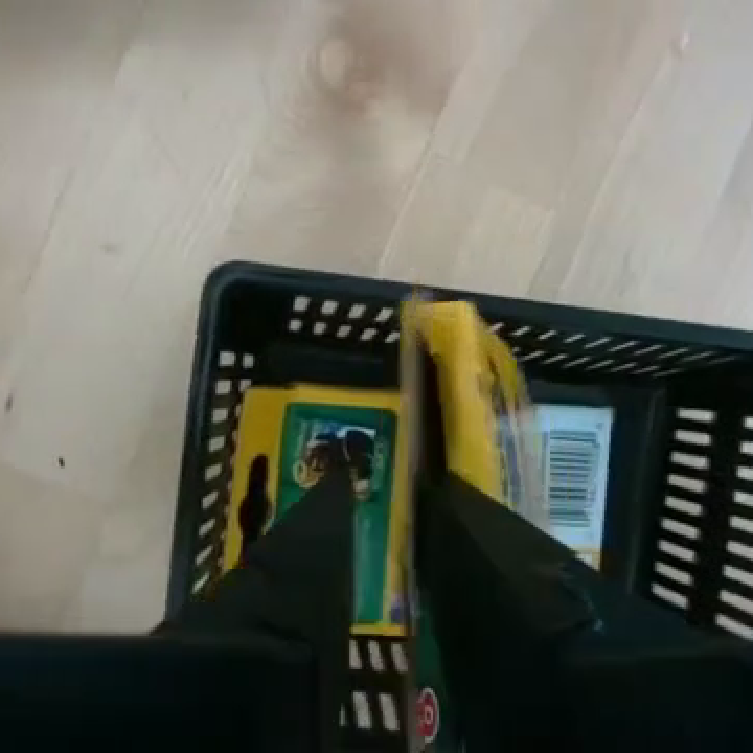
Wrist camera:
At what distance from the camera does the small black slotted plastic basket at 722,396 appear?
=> Approx. 18.8 cm
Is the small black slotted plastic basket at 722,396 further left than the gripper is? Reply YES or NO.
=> NO
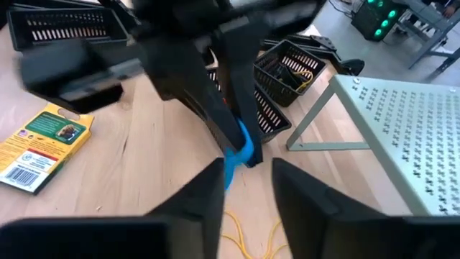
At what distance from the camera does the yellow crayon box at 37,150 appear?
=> Approx. 27.9 cm
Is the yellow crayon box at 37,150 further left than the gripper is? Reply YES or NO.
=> YES
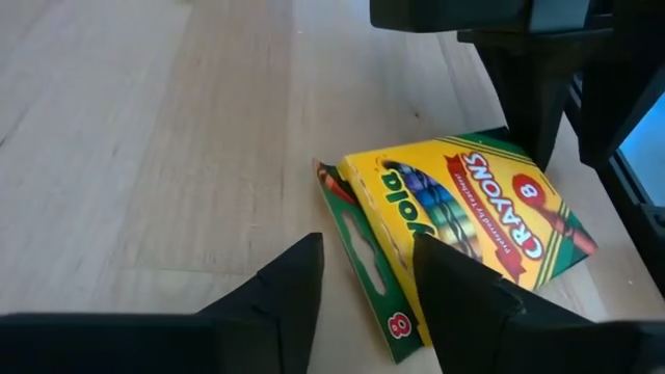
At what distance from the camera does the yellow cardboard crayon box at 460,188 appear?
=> Approx. 13.9 cm
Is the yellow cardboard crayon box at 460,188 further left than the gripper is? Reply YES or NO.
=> NO
